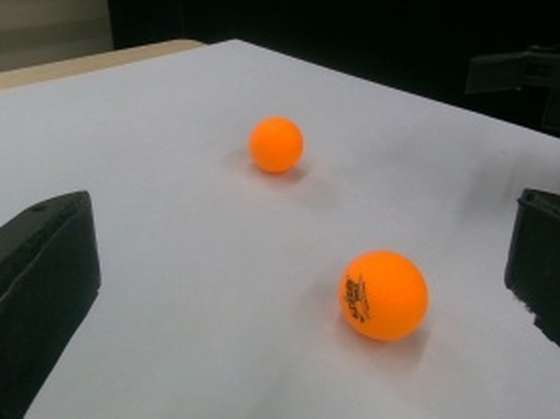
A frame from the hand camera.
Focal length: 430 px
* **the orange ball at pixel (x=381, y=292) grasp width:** 3.8 centimetres
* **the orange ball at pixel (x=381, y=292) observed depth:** 18.2 centimetres
